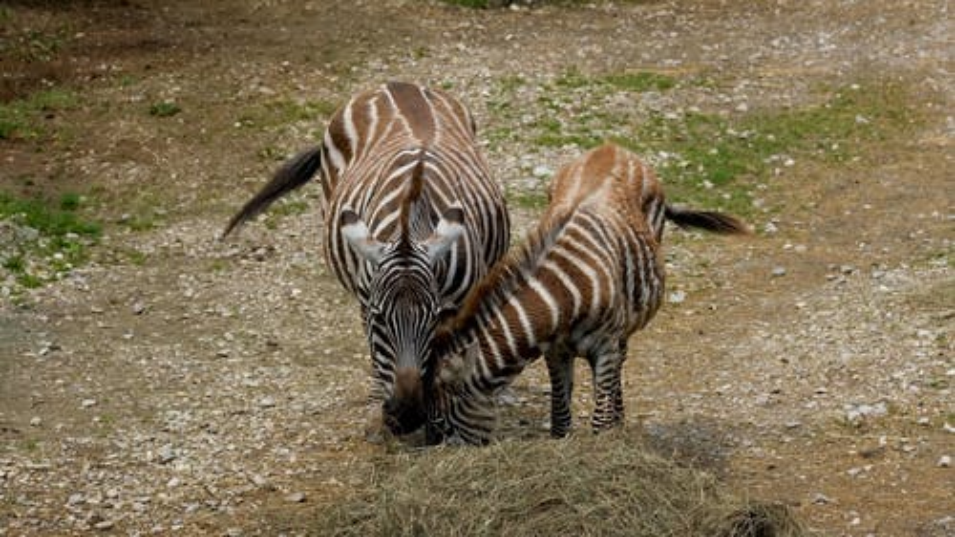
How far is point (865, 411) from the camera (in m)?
18.562
